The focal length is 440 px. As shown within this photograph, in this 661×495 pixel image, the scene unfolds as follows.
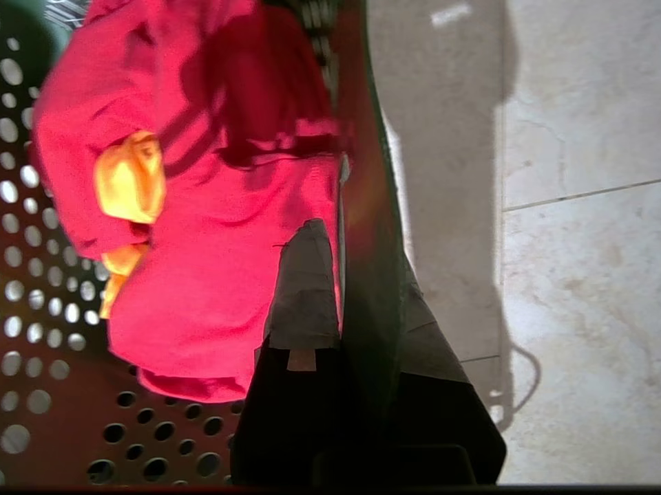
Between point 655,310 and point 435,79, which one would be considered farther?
point 655,310

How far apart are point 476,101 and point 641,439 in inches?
23.08

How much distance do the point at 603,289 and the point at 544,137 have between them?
0.218 meters

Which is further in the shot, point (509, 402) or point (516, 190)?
point (509, 402)

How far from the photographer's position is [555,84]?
428 mm

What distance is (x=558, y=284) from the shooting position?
539 mm

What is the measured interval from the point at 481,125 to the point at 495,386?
0.362 meters

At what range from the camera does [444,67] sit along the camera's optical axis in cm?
41.3

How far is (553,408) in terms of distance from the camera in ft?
2.098

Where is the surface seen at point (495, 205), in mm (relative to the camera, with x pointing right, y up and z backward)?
(176, 46, -483)

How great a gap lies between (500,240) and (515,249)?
24 millimetres

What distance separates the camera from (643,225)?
0.506 m

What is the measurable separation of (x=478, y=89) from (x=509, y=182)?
0.105 meters

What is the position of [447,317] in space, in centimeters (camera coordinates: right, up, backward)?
(14.3, -8.6, -55.0)

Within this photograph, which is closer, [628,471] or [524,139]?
[524,139]

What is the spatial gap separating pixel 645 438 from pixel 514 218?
449 millimetres

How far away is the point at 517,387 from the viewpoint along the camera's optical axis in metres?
0.618

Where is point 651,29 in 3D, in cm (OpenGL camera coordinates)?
(28.7, 19.6, -41.1)

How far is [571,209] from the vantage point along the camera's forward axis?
49.1 centimetres

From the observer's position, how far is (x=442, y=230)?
1.616 feet

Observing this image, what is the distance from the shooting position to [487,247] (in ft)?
1.664
